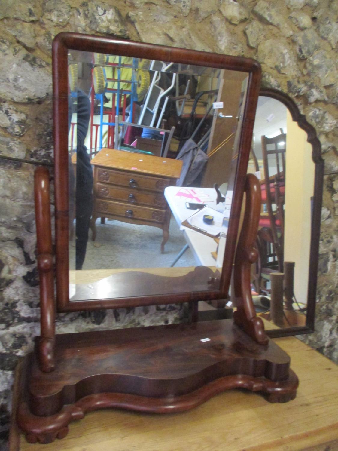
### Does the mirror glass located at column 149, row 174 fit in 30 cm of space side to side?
Nope

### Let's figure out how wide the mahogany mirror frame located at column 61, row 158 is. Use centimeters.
42.9 cm

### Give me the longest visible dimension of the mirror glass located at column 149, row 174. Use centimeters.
55.2 cm

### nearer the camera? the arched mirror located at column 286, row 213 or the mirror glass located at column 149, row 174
The mirror glass

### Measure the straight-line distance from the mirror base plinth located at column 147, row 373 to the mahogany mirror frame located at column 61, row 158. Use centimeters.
49.6 cm

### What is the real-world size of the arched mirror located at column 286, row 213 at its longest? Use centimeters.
67.8 cm

